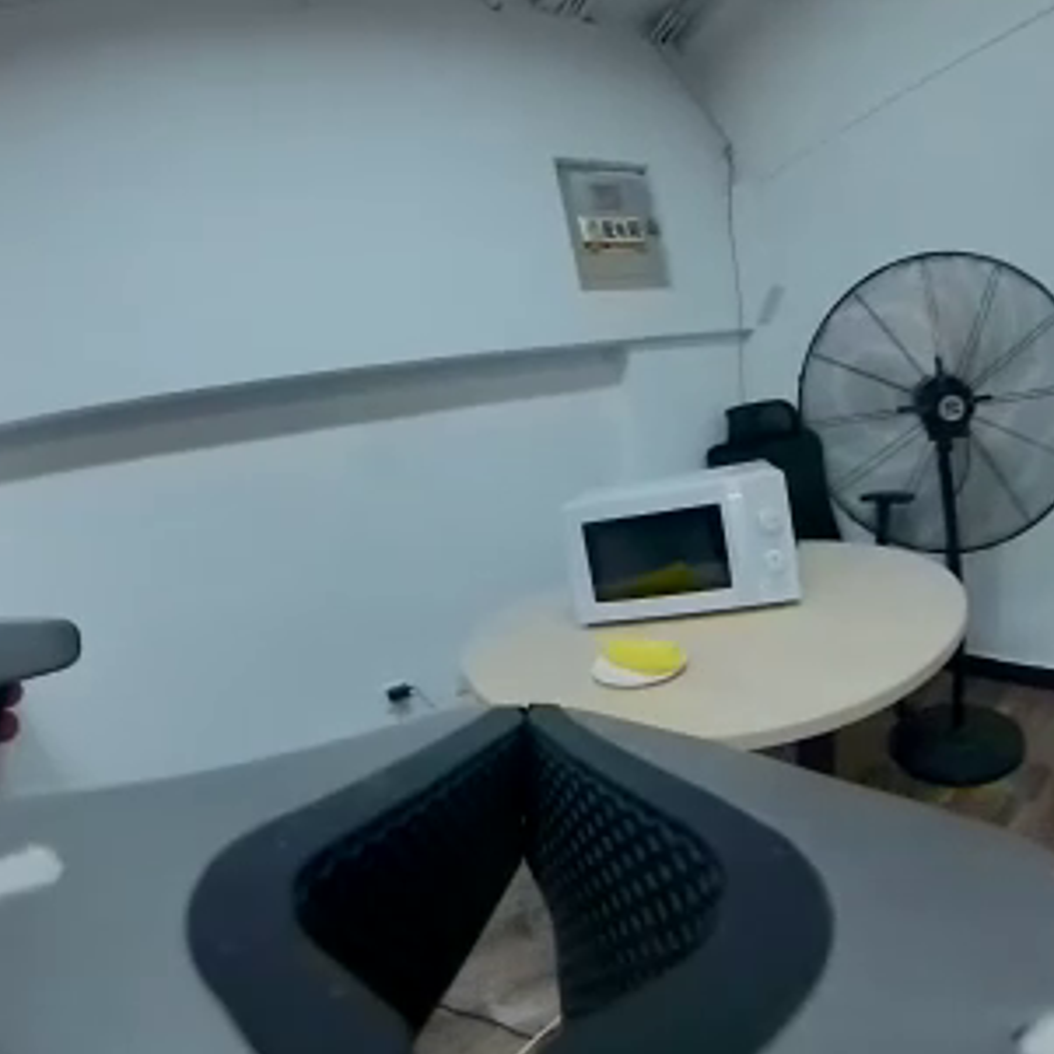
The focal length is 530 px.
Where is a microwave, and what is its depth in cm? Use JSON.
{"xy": [691, 544], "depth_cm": 96.8}
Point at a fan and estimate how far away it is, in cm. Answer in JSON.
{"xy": [947, 376], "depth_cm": 117.0}
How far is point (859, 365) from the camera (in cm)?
131.3
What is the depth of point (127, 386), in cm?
129.8
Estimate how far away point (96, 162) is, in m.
1.258
